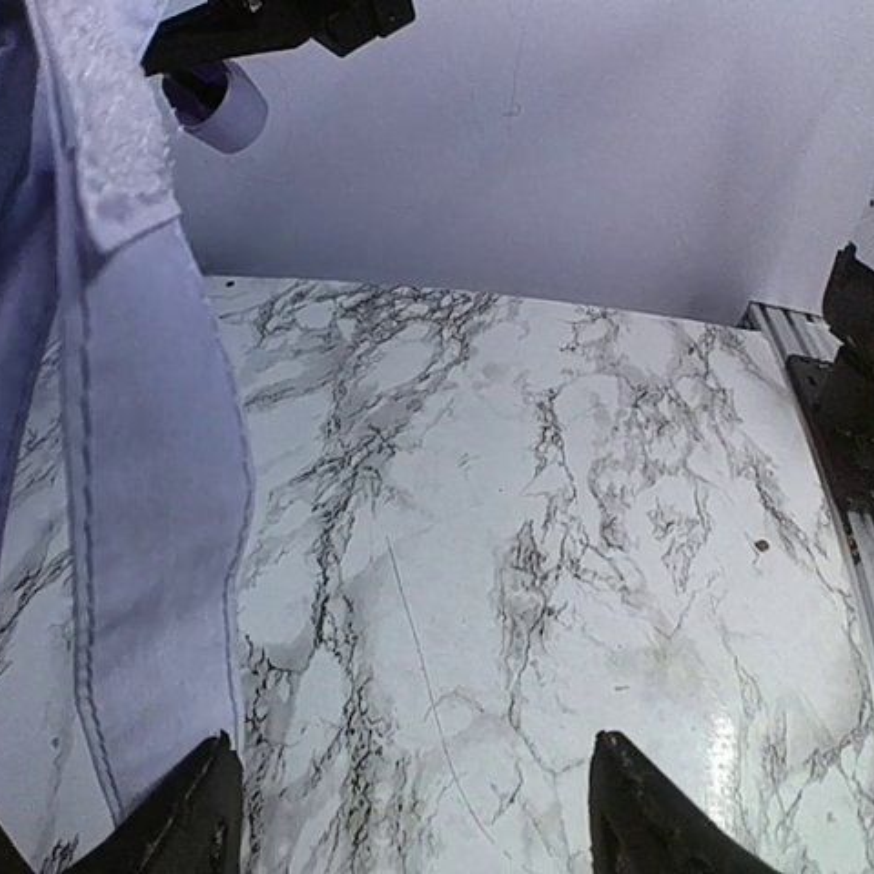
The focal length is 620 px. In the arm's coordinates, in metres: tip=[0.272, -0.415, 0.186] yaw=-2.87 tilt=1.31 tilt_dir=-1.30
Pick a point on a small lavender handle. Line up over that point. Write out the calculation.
Small lavender handle: pixel (224, 108)
Where the gripper would land: below the picture
Gap right in the picture ≈ -0.065 m
Gap up in the picture ≈ 0.189 m
Picture right, in the arm's axes = (cos(yaw), sin(yaw)) = (cos(-2.87), sin(-2.87)) = (-0.963, -0.268)
Picture up, in the arm's axes = (-sin(yaw), cos(yaw)) = (0.268, -0.963)
Move = gap right × picture right + gap up × picture up = -0.065 × (-0.963, -0.268) + 0.189 × (0.268, -0.963) = (0.113, -0.165) m
New position = tip + move = (0.272, -0.415) + (0.113, -0.165) = (0.385, -0.580) m
Distance to move = √(0.113² + (-0.165)²) = 0.200 m
Already lined up (within 0.02 m)? 0.200 ≥ 0.02, so no
